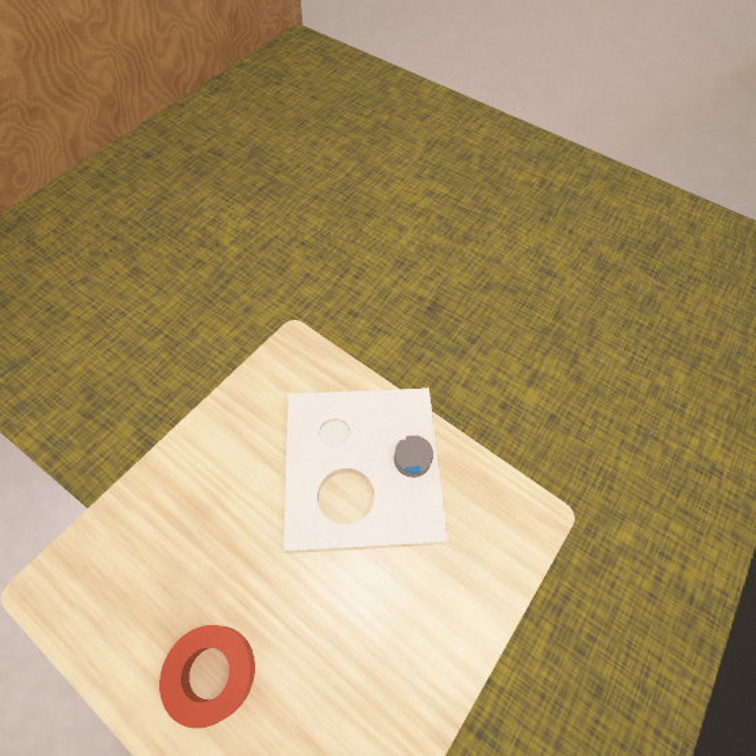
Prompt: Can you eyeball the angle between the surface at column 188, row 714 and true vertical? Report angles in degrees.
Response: 90 degrees.

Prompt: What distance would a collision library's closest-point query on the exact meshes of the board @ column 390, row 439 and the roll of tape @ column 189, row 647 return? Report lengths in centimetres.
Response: 6.2 centimeters.

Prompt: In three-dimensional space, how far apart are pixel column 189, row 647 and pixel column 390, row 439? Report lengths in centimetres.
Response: 21.2 centimeters.

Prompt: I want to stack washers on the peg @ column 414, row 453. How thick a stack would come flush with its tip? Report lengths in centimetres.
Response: 1.5 centimeters.

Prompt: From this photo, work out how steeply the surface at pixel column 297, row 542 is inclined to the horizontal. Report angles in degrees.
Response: 1 degree.

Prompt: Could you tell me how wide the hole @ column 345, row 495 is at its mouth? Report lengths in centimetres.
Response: 4.7 centimeters.

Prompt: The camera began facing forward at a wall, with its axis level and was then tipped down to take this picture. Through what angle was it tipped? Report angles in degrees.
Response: 61 degrees.

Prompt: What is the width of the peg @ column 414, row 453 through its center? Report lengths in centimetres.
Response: 3.2 centimeters.

